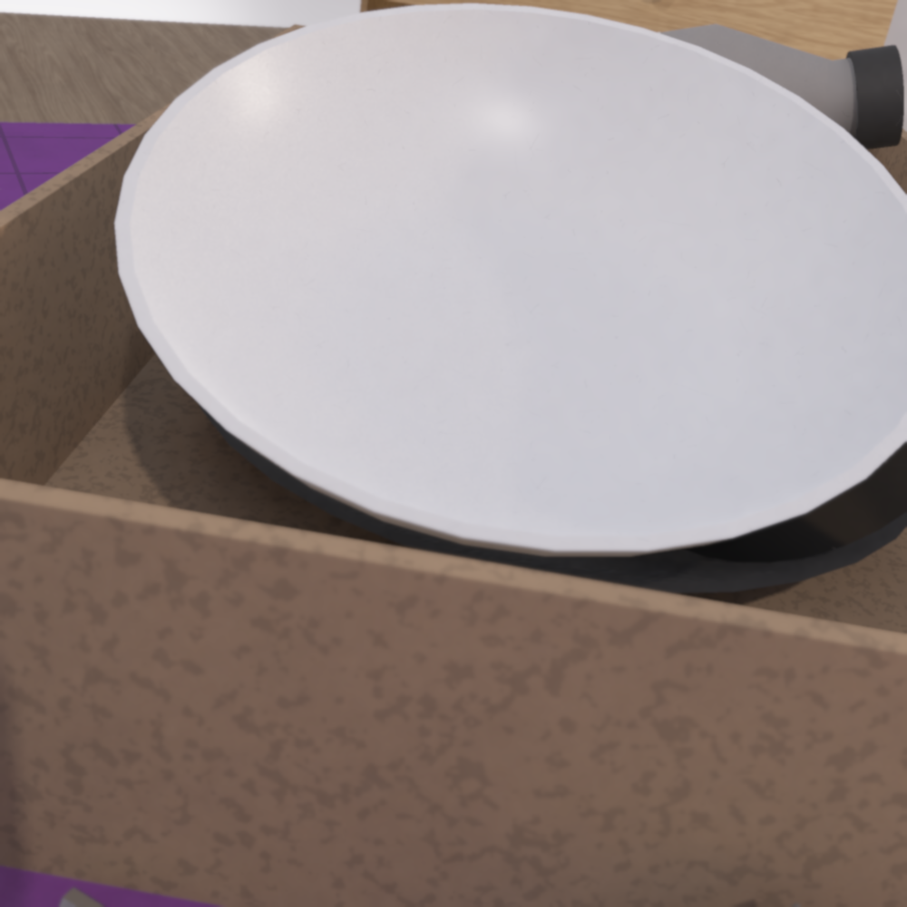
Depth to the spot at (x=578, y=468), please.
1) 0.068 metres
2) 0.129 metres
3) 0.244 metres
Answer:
3)
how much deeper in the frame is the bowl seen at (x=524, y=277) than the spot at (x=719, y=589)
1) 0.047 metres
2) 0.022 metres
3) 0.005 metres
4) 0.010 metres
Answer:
1)
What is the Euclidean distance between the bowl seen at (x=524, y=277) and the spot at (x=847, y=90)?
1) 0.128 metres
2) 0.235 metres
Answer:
1)
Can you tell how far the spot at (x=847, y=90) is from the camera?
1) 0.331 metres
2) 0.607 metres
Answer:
1)
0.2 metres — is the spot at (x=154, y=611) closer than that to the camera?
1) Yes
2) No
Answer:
1)
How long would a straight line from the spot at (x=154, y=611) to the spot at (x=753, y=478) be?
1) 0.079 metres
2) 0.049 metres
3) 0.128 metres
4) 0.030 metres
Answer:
3)
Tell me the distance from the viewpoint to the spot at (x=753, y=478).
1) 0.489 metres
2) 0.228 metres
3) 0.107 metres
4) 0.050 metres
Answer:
2)
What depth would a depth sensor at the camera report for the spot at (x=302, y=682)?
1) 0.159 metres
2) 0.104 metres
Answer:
1)
